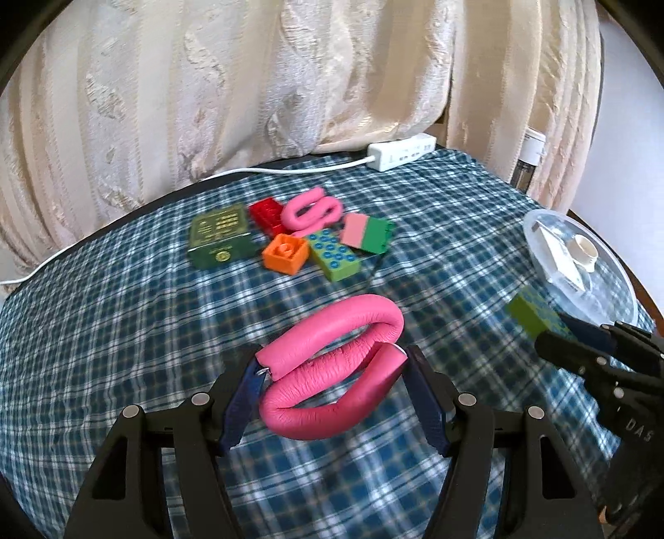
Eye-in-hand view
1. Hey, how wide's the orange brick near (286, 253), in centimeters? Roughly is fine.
About 4 centimeters, judging by the image.
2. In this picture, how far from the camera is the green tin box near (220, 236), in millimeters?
Around 233 millimeters.
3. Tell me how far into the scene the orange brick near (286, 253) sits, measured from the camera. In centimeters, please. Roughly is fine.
Estimated at 23 centimeters.
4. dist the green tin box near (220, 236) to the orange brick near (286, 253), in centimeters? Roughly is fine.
approx 7 centimeters
